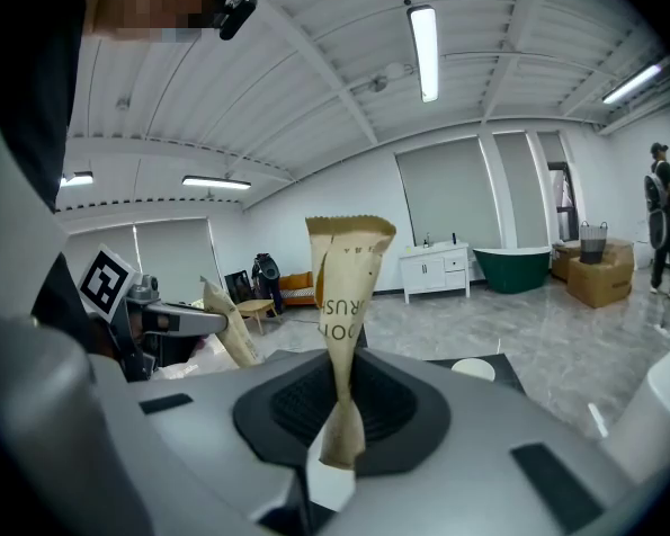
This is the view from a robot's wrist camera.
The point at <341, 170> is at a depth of 10.0 feet.
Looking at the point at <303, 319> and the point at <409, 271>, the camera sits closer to the point at <409, 271>.
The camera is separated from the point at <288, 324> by 9.2 feet.
